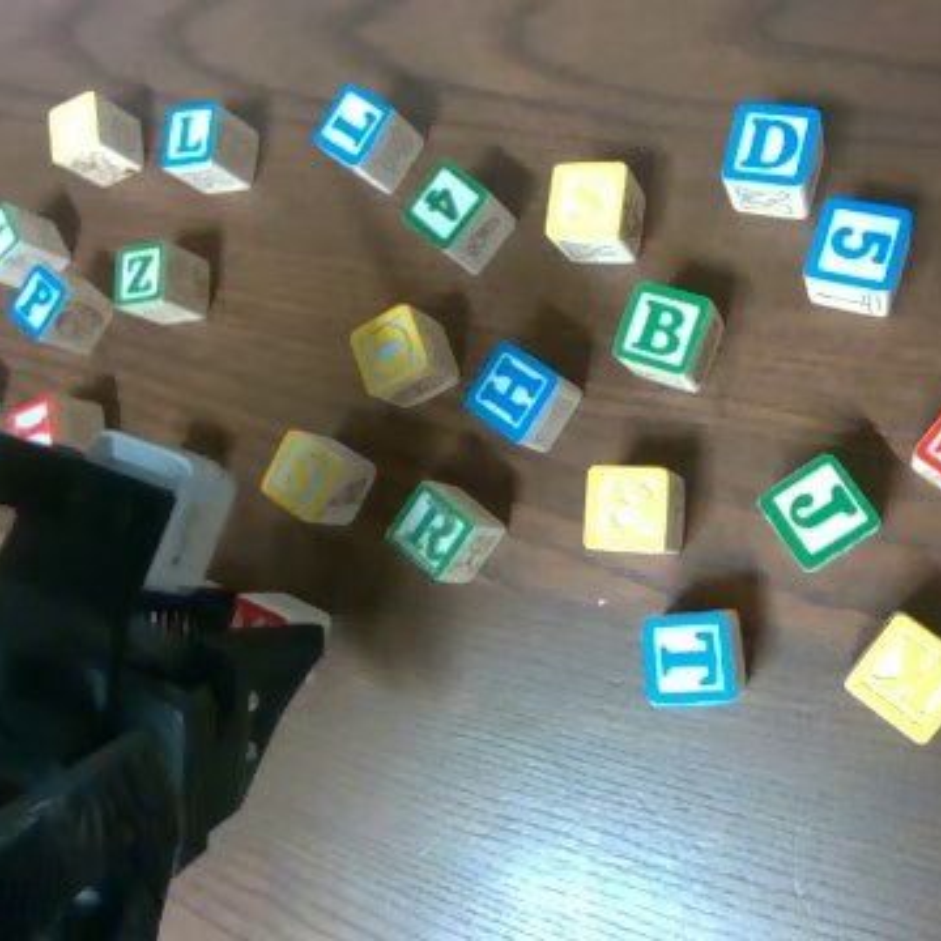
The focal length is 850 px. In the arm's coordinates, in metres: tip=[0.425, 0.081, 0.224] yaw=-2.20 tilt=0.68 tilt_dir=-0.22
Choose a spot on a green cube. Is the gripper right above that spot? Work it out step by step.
Green cube: at (824, 518)
Where the gripper would land: (772, 673)
Offset right in the picture ≈ 0.023 m
Offset up in the picture ≈ 0.052 m
Picture right, in the arm's axes = (cos(yaw), sin(yaw)) = (cos(-2.20), sin(-2.20)) = (-0.589, -0.808)
Picture up, in the arm's axes = (-sin(yaw), cos(yaw)) = (0.808, -0.589)
Move = offset right × picture right + offset up × picture up = 0.023 × (-0.589, -0.808) + 0.052 × (0.808, -0.589) = (0.028, -0.049) m
Target = tip + move = (0.425, 0.081) + (0.028, -0.049) = (0.453, 0.032) m
Distance to move = √(0.028² + (-0.049)²) = 0.056 m
Lined up (within 0.02 m)? 0.056 ≥ 0.02, so no
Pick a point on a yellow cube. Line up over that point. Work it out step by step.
Yellow cube: at (910, 680)
Where the gripper would land: (772, 673)
Offset right in the picture ≈ 0.046 m
Offset up in the picture ≈ 0.000 m
Picture right, in the arm's axes = (cos(yaw), sin(yaw)) = (cos(-2.20), sin(-2.20)) = (-0.589, -0.808)
Picture up, in the arm's axes = (-sin(yaw), cos(yaw)) = (0.808, -0.589)
Move = offset right × picture right + offset up × picture up = 0.046 × (-0.589, -0.808) + 0.000 × (0.808, -0.589) = (-0.027, -0.037) m
Target = tip + move = (0.425, 0.081) + (-0.027, -0.037) = (0.398, 0.044) m
Distance to move = √((-0.027)² + (-0.037)²) = 0.046 m
Lined up before moving (within 0.02 m)? 0.046 ≥ 0.02, so no
